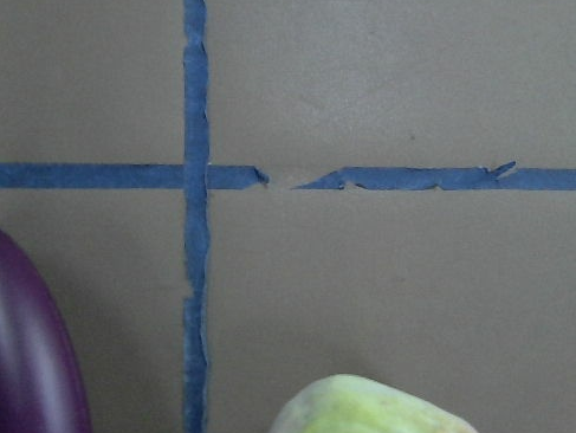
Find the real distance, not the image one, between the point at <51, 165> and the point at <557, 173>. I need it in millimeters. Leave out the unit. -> 214
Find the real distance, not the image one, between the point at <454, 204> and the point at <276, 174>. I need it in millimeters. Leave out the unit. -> 77
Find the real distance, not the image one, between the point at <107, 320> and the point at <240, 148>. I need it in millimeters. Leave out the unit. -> 83
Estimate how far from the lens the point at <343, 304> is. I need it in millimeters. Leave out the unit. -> 214
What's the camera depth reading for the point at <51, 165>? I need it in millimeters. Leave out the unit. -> 211
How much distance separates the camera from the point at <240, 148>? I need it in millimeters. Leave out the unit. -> 224
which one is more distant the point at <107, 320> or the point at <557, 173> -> point at <557, 173>
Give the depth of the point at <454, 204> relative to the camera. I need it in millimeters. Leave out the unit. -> 231
